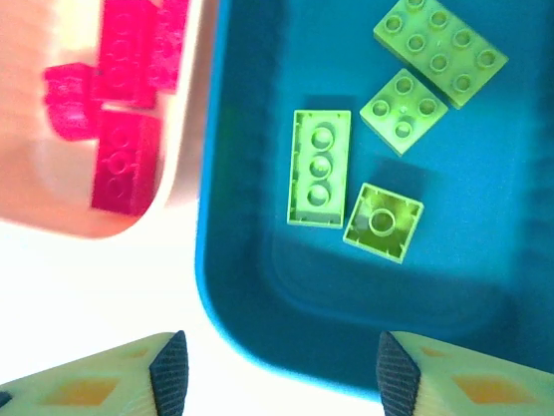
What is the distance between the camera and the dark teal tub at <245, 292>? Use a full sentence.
The distance from the camera to the dark teal tub at <245, 292> is 21.4 cm.
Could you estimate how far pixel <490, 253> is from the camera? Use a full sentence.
Judging by eye, pixel <490, 253> is 20.5 cm from the camera.
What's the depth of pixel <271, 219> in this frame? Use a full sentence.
Relative to the camera, pixel <271, 219> sits at a depth of 23.7 cm.
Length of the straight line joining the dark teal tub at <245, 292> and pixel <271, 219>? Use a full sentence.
Taking depth into account, the dark teal tub at <245, 292> and pixel <271, 219> are 4.7 cm apart.
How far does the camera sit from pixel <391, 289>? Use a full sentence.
Measured from the camera, pixel <391, 289> is 21.9 cm away.
